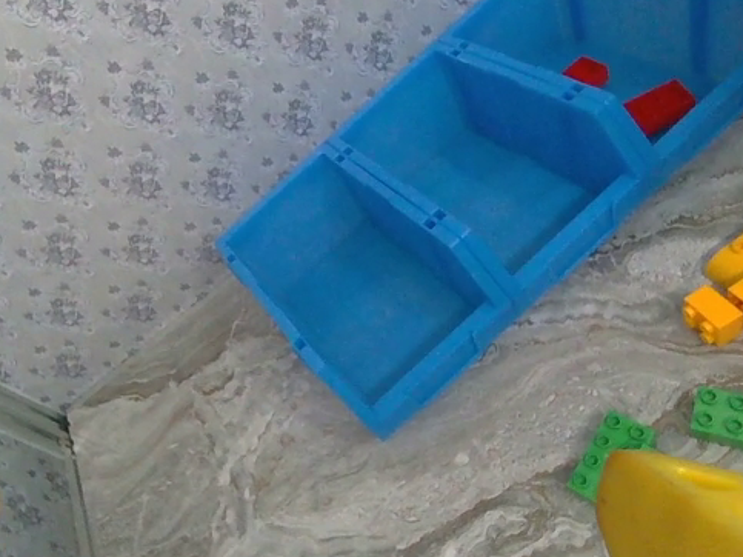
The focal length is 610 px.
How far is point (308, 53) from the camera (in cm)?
63.7
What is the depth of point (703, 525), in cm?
7.0
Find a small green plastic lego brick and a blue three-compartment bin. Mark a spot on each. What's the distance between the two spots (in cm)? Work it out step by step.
Small green plastic lego brick: at (733, 420), depth ≈ 39.0 cm
Blue three-compartment bin: at (489, 168), depth ≈ 62.5 cm
Difference across the image ≈ 21.6 cm
Depth difference = 62.5 - 39.0 = 23.5 cm
Distance = sqrt(difference across the image^2 + depth difference^2) = sqrt(21.6^2 + 23.5^2) = 31.9 cm
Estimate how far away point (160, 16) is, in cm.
55.6
